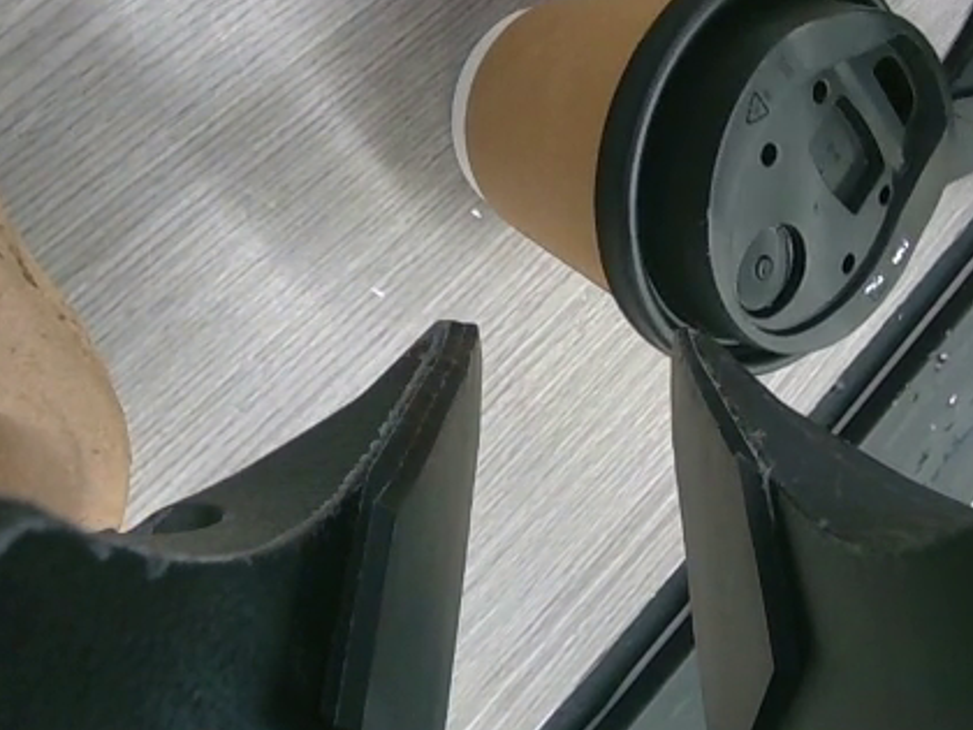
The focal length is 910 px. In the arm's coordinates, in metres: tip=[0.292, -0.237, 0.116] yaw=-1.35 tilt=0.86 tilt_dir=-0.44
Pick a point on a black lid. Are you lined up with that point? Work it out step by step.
Black lid: at (767, 179)
Where the gripper would land, going straight down: (337, 225)
Offset right in the image ≈ 0.045 m
Offset up in the image ≈ 0.023 m
Image right, in the arm's axes = (cos(yaw), sin(yaw)) = (cos(-1.35), sin(-1.35)) = (0.219, -0.976)
Image up, in the arm's axes = (-sin(yaw), cos(yaw)) = (0.976, 0.219)
Move = offset right × image right + offset up × image up = 0.045 × (0.219, -0.976) + 0.023 × (0.976, 0.219) = (0.032, -0.039) m
New position = tip + move = (0.292, -0.237) + (0.032, -0.039) = (0.324, -0.276) m
Distance to move = √(0.032² + (-0.039)²) = 0.050 m
Lined up (within 0.02 m)? 0.050 ≥ 0.02, so no
